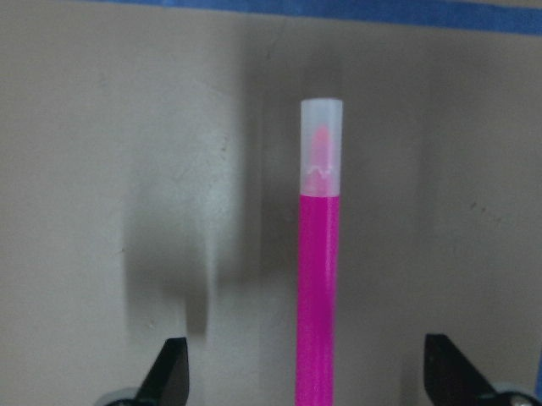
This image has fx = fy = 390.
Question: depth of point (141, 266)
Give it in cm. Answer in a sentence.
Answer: Seen from the camera, point (141, 266) lies at a depth of 15.8 centimeters.

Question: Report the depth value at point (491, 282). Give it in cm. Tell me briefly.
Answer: The scene depth at point (491, 282) is 16.6 centimeters.

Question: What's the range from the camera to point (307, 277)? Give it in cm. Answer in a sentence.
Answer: As far as I can tell, point (307, 277) is 15.2 centimeters from the camera.

